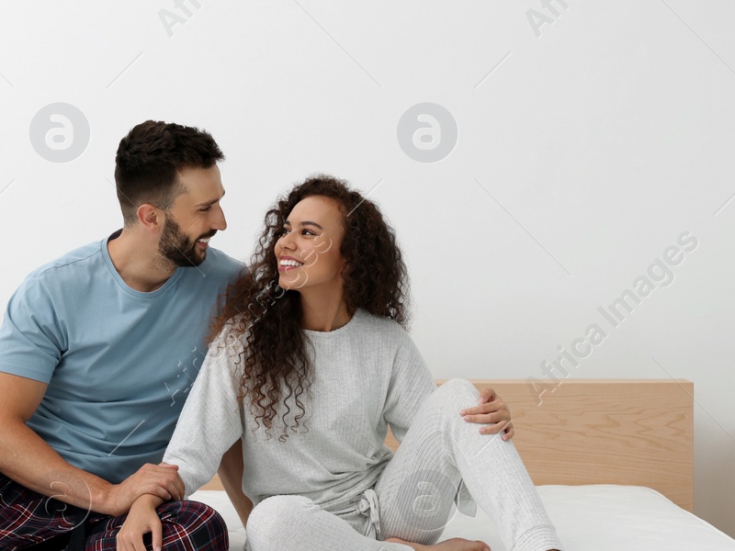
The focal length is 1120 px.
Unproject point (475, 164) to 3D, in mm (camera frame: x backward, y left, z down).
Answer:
(-2742, -254, -264)

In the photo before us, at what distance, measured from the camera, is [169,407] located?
77.9 inches

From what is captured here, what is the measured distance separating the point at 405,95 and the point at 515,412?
2.60 ft

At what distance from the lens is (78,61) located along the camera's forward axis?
2627mm

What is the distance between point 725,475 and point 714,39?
1.05 metres

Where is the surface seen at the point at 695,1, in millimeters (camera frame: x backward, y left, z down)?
(-2814, -776, -654)

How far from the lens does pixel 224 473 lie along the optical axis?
6.55 feet

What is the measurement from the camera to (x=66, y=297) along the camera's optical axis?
6.37ft

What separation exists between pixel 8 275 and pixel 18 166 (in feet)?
0.86

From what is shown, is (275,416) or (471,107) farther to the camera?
(471,107)

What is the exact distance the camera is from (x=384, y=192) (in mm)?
2715

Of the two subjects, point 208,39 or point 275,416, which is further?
point 208,39

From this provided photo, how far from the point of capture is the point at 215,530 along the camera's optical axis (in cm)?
171

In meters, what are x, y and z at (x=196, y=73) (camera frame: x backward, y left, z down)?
(-2.67, 0.41, -0.48)

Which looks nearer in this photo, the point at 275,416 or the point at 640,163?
the point at 275,416

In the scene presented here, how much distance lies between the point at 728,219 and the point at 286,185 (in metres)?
1.07

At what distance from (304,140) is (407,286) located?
72 cm

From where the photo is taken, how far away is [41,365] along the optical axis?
1.90 m

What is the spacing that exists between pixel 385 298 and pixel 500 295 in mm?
851

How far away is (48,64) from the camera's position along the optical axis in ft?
8.60

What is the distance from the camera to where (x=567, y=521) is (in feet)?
7.03
